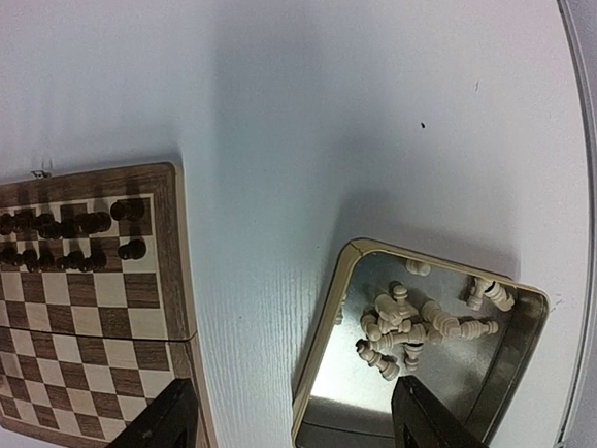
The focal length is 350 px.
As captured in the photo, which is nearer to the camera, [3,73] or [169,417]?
[169,417]

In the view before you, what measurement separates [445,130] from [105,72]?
317mm

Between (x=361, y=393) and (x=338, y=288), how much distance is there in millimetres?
122

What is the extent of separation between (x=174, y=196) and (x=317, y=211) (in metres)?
0.115

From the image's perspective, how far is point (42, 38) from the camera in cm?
27.6

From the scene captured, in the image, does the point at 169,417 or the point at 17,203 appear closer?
the point at 169,417

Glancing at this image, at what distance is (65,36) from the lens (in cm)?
27.6

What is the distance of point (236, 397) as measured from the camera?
300 millimetres

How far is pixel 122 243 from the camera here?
26.5cm

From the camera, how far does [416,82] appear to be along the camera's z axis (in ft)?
0.925

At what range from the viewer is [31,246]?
0.263 metres

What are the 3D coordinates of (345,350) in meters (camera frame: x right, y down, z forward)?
(0.041, 0.110, 0.295)

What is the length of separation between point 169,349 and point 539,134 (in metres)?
0.393

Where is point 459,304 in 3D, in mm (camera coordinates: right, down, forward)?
(145, 73, 293)

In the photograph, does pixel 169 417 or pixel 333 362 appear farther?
pixel 333 362

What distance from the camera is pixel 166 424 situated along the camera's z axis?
7.4 cm

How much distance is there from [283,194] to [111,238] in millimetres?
147

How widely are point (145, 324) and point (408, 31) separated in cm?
34.4

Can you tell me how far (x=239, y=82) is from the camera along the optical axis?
0.923 ft

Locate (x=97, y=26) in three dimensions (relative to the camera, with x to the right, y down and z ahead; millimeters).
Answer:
(-201, -196, 276)

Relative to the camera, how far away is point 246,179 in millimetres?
287
